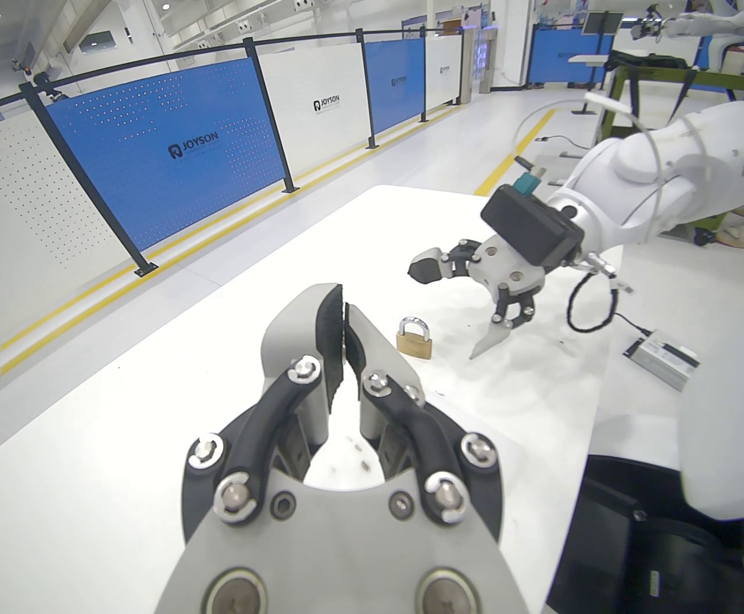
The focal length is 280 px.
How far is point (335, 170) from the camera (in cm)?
281.4
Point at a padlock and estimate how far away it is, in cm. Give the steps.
Location: (411, 344)
Edges: (397, 333), (430, 340)
Size in the image = sqrt((430 - 397)^2 + (340 - 333)^2) = 34 px
Actual size: about 4.1 cm
Depth = focal length * actual size / size in the image = 280 * 4.1 / 34 = 33.8 cm
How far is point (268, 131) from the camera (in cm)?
230.1
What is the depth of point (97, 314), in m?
1.568
